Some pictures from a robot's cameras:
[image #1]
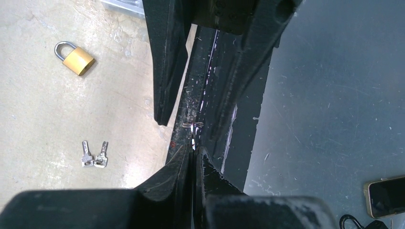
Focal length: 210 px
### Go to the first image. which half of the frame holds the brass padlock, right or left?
Left.

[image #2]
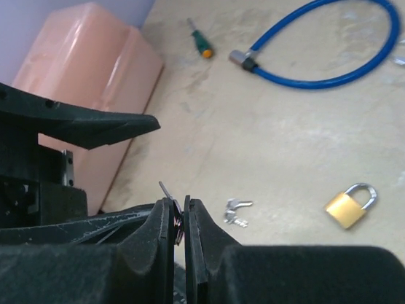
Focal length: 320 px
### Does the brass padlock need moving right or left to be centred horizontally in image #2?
Left.

